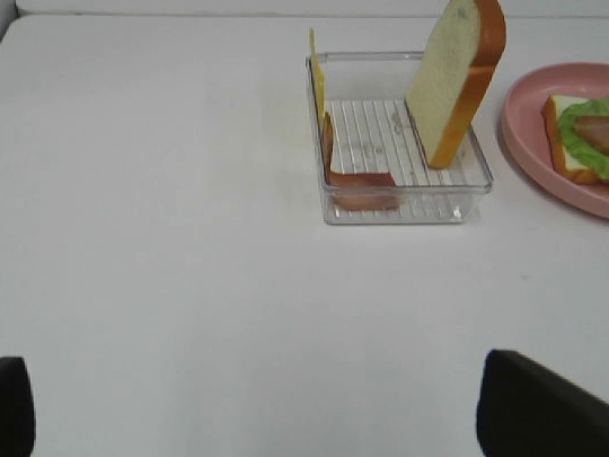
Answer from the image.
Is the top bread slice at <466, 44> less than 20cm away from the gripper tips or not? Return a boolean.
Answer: False
